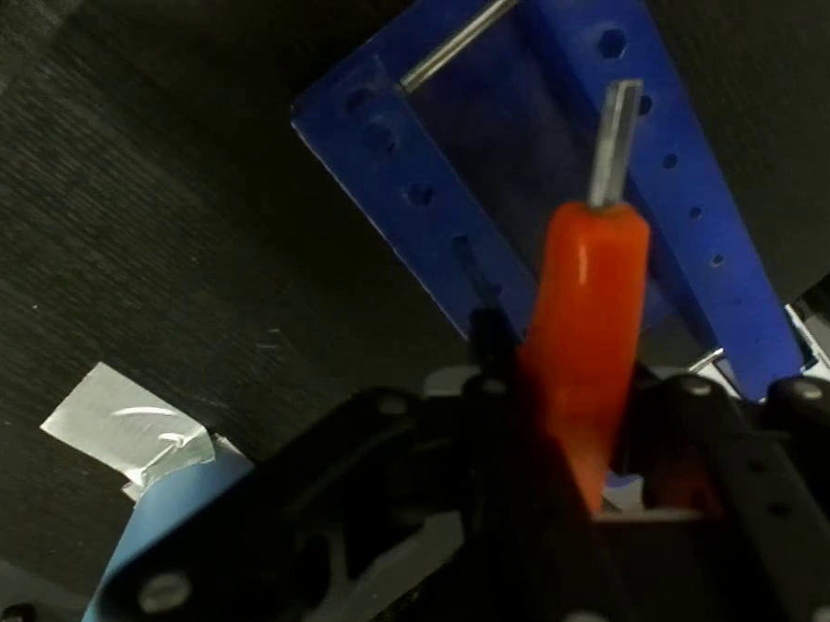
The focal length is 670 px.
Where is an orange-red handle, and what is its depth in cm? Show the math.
Pixel: (584, 328)
Opposite edges: (527, 338), (634, 362)
Size in pixels = sqrt((634 - 527)^2 + (362 - 338)^2) = 110 px
Actual size: about 2.2 cm
Distance from the camera = focal length * actual size / size in pixels = 670 * 2.2 / 110 = 13.4 cm
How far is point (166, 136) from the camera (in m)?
0.27
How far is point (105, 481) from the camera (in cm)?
34.1
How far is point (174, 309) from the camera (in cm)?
30.2
